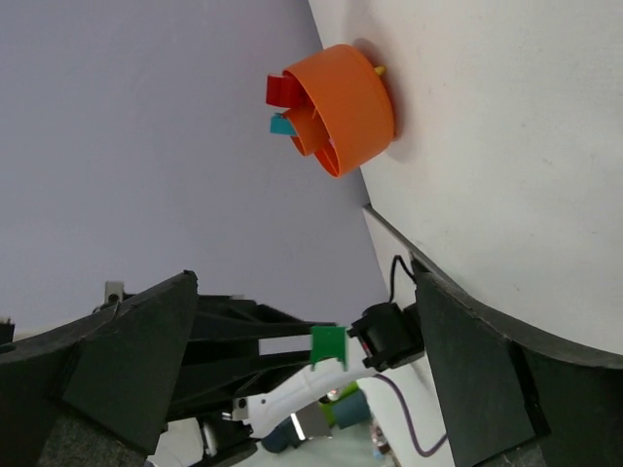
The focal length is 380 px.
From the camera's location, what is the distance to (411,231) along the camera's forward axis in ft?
1.982

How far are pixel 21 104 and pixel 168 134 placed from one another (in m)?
0.203

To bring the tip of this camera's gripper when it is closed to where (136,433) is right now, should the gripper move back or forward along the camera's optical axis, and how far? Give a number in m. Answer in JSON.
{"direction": "back", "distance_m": 0.048}

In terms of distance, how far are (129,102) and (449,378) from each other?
636 millimetres

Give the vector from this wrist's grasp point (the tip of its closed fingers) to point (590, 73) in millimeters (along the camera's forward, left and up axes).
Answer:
(56, -153, 104)

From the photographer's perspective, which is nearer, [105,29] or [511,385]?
[511,385]

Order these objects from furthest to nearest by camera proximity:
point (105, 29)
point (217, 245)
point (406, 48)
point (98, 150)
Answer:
point (217, 245)
point (98, 150)
point (105, 29)
point (406, 48)

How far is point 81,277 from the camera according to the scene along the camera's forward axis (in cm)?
68.9

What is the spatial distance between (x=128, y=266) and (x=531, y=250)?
66.0 cm

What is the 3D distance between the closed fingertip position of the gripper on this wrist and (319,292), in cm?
73.0

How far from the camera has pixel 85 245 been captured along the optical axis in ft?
2.182

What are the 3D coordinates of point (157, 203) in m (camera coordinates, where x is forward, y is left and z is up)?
(0.673, 0.286, 0.049)

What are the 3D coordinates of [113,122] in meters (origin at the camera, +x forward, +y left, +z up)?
(0.598, 0.325, 0.172)

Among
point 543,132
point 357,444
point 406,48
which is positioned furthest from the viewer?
point 357,444

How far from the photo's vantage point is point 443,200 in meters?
0.447

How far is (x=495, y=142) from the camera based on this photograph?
30.7 centimetres

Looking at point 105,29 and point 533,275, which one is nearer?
point 533,275

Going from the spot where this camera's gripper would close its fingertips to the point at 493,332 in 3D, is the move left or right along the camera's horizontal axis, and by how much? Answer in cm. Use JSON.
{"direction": "right", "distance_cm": 4.4}

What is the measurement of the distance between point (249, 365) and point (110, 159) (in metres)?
0.558

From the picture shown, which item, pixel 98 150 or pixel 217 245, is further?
pixel 217 245

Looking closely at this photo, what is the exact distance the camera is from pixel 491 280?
1.393 feet

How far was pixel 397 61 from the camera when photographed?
0.396 m

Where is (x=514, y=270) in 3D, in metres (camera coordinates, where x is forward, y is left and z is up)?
(0.369, -0.189, -0.038)

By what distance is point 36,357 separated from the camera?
0.068 m

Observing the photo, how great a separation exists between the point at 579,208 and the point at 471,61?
0.133 metres

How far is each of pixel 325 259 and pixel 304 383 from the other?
1.146 ft

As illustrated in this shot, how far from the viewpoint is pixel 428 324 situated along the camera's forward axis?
0.130 meters
